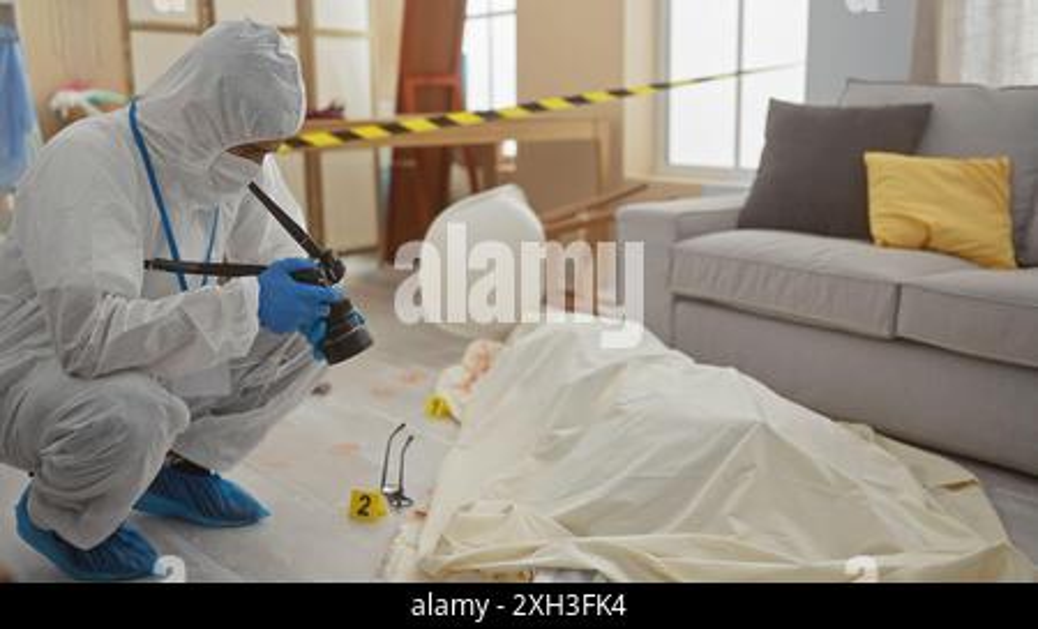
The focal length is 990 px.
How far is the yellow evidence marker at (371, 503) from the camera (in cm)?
209.6
